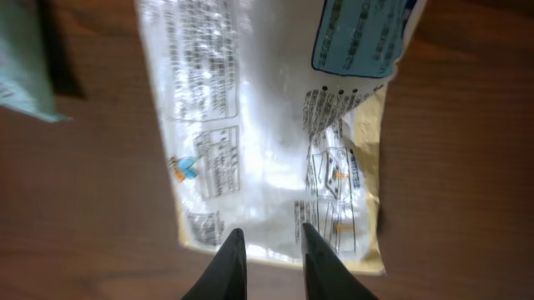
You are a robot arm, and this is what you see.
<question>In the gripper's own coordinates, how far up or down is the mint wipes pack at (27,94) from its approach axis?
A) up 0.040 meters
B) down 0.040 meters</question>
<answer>A</answer>
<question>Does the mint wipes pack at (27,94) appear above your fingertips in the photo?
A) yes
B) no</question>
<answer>A</answer>
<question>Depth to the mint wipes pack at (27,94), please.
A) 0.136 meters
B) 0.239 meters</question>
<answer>A</answer>
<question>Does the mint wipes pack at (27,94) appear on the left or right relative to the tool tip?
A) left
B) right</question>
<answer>A</answer>
